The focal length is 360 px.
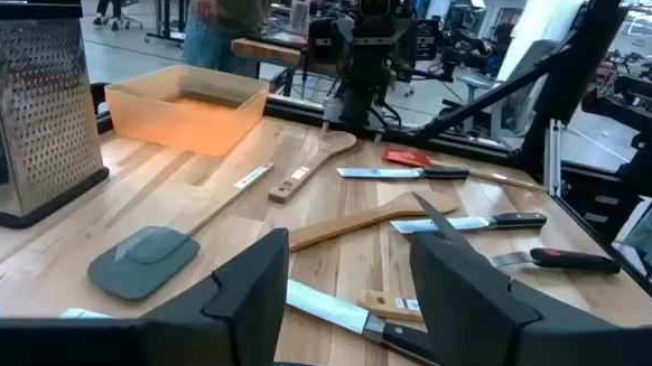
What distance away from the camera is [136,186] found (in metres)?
0.427

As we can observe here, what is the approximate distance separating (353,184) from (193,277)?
0.289m

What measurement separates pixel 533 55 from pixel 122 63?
3.587 meters

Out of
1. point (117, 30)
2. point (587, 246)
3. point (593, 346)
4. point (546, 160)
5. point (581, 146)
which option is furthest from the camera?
point (117, 30)

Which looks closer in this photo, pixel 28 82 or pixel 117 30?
pixel 28 82

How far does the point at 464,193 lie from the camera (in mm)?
600

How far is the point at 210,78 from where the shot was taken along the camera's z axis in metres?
0.764

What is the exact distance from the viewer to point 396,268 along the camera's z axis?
0.380 m

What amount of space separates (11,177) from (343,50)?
422 millimetres

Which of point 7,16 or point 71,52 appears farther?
point 71,52

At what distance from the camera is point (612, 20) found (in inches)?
24.40

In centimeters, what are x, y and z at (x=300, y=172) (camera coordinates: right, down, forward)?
(-3.7, -1.5, 53.3)

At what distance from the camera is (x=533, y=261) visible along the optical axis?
0.422 m

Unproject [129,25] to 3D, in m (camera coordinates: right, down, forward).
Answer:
(-2.680, -2.153, 4.906)

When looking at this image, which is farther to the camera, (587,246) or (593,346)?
(587,246)

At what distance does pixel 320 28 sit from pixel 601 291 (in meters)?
0.496

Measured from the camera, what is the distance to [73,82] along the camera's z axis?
35.3cm

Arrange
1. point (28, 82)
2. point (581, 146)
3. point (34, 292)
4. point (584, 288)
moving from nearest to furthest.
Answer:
point (34, 292) → point (28, 82) → point (584, 288) → point (581, 146)

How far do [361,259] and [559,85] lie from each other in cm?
57.1

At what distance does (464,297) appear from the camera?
0.076 metres

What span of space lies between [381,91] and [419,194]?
26.2 cm

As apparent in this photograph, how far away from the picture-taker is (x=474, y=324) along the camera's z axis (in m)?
0.072

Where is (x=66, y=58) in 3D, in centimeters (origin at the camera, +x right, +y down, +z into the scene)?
(-24.6, -11.8, 33.9)
